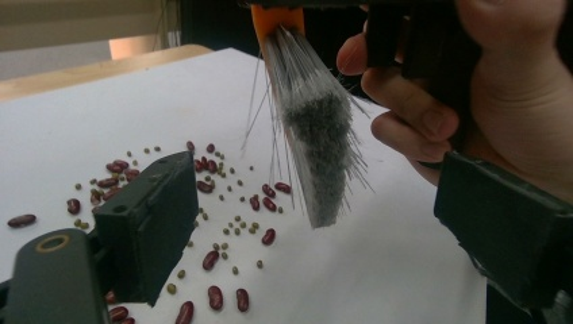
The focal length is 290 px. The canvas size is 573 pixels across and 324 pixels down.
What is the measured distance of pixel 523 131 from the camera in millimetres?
124

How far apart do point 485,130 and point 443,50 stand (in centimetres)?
4.4

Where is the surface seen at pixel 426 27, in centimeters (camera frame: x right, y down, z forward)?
(5.4, -5.2, 11.3)

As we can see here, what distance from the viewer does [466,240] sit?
84 millimetres

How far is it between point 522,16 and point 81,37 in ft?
5.52

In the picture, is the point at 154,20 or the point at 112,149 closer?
the point at 112,149

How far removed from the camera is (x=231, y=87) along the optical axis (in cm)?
45.6

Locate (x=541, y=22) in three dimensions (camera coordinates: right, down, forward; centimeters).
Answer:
(7.9, -4.3, 9.0)

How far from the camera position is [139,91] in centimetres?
39.7

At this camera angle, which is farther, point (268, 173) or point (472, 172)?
point (268, 173)

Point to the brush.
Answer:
(318, 142)

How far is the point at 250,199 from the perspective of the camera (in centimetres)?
26.5

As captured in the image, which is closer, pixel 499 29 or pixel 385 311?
pixel 499 29

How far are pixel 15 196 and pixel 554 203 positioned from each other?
0.32 meters

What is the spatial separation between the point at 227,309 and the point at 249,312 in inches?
0.55

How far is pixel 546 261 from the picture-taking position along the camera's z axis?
0.06 meters

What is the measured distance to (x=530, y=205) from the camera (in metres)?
0.07

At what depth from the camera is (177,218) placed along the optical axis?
0.09 m
